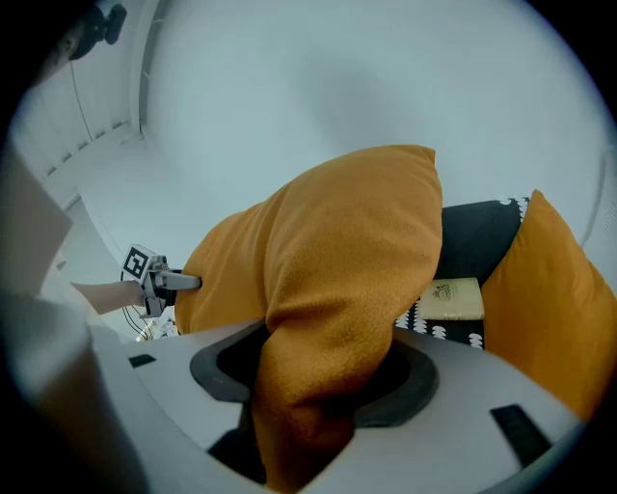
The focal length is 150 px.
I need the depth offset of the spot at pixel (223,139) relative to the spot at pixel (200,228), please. -0.520 m.
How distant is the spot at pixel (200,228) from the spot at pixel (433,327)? 1.743 m.
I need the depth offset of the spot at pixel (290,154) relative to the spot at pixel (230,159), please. -0.173 m.
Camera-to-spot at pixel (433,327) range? 0.365 m.
